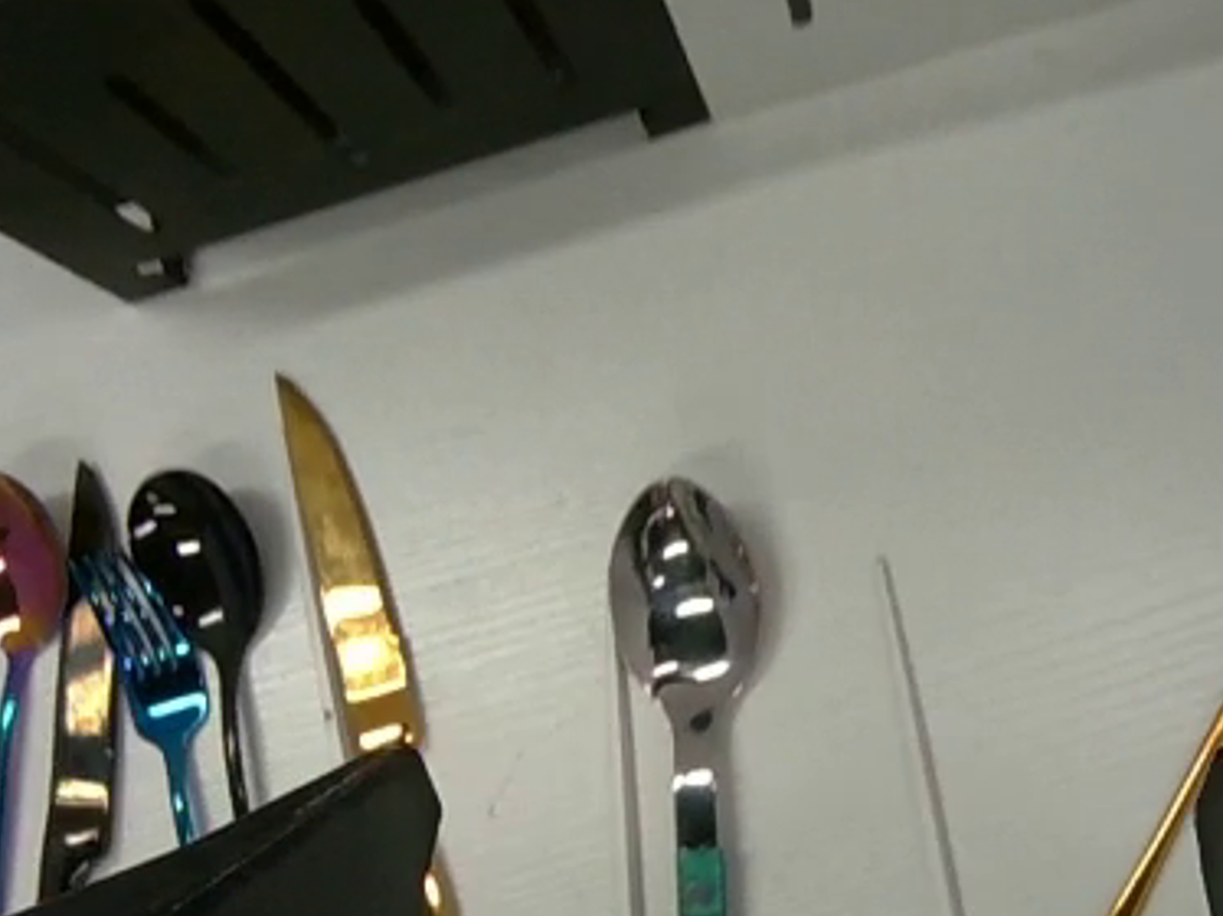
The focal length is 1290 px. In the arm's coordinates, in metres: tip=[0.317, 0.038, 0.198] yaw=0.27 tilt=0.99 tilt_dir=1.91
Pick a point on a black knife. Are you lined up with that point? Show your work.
Black knife: pixel (80, 793)
Spot straight below the gripper: (901, 775)
Error right in the image: about -0.238 m
Error up in the image: about -0.005 m
Image right, in the arm's axes = (cos(yaw), sin(yaw)) = (cos(0.27), sin(0.27)) = (0.964, 0.267)
Image up, in the arm's axes = (-sin(yaw), cos(yaw)) = (-0.267, 0.964)
Move = error right * image right + error up * image up = -0.238 * (0.964, 0.267) + (-0.005) * (-0.267, 0.964) = (-0.228, -0.068) m
Goal = tip + move = (0.317, 0.038) + (-0.228, -0.068) = (0.089, -0.030) m
Distance to move = sqrt((-0.228)^2 + (-0.068)^2) = 0.238 m
Lined up (within 0.02 m)? 0.238 >= 0.02, so no
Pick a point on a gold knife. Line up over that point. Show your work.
Gold knife: pixel (371, 655)
Spot straight below the gripper: (901, 775)
Error right in the image: about -0.150 m
Error up in the image: about 0.034 m
Image right, in the arm's axes = (cos(yaw), sin(yaw)) = (cos(0.27), sin(0.27)) = (0.964, 0.267)
Image up, in the arm's axes = (-sin(yaw), cos(yaw)) = (-0.267, 0.964)
Move = error right * image right + error up * image up = -0.150 * (0.964, 0.267) + 0.034 * (-0.267, 0.964) = (-0.154, -0.007) m
Goal = tip + move = (0.317, 0.038) + (-0.154, -0.007) = (0.163, 0.031) m
Distance to move = sqrt((-0.154)^2 + (-0.007)^2) = 0.154 m
Lined up before the move (within 0.02 m)? 0.154 >= 0.02, so no
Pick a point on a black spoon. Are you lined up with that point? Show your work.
Black spoon: pixel (188, 538)
Spot straight below the gripper: (901, 775)
Error right in the image: about -0.197 m
Error up in the image: about 0.066 m
Image right, in the arm's axes = (cos(yaw), sin(yaw)) = (cos(0.27), sin(0.27)) = (0.964, 0.267)
Image up, in the arm's axes = (-sin(yaw), cos(yaw)) = (-0.267, 0.964)
Move = error right * image right + error up * image up = -0.197 * (0.964, 0.267) + 0.066 * (-0.267, 0.964) = (-0.208, 0.011) m
Goal = tip + move = (0.317, 0.038) + (-0.208, 0.011) = (0.109, 0.049) m
Distance to move = sqrt((-0.208)^2 + 0.011^2) = 0.208 m
Lined up (within 0.02 m)? 0.208 >= 0.02, so no
